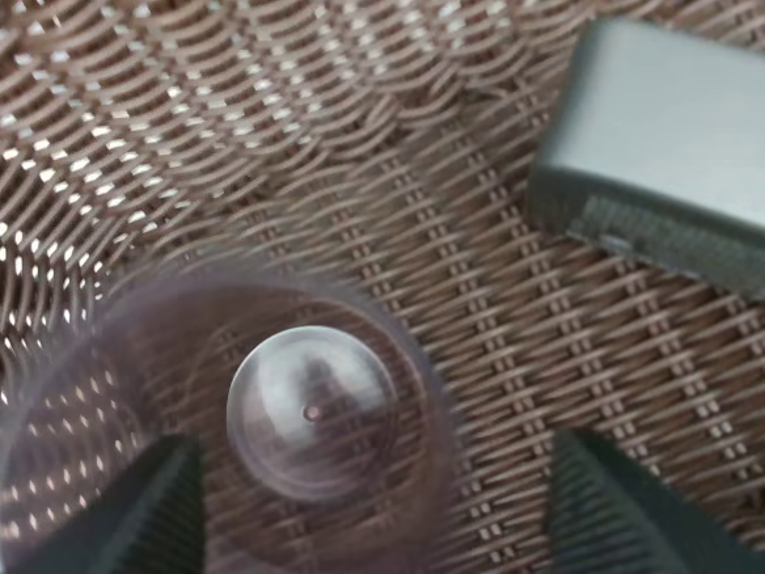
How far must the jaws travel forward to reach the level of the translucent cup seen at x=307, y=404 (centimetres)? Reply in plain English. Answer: It's 8 centimeters.
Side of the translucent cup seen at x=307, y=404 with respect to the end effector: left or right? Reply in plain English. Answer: For the translucent cup seen at x=307, y=404, it's left.
